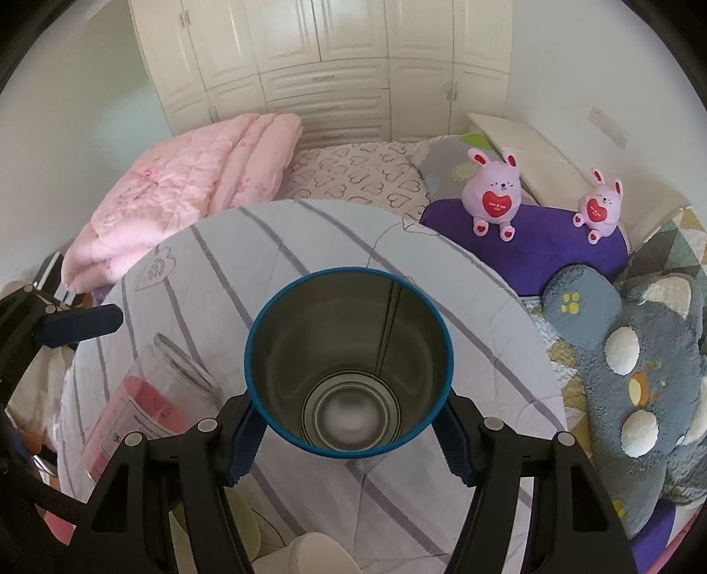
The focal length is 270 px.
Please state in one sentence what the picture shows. The picture shows a metal cup with a blue rim held between black gripper fingers, with soft toys, bedding and white cupboards behind it.
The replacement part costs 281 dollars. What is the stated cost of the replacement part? The replacement part costs 281 dollars.
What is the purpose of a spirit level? A spirit level is used to check whether a surface is perfectly horizontal or vertical.
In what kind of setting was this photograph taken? A bedroom.
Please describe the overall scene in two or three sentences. A black gripper holds an open metal cup with a blue rim above a pale surface with grey stripes. A clear container with pink contents lies to the left, and two pink rabbit toys and a grey plush item are on the right. Folded pink bedding and white panelled cupboards are visible in the background.
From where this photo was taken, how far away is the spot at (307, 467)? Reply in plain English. I'd say 15.8 cm.
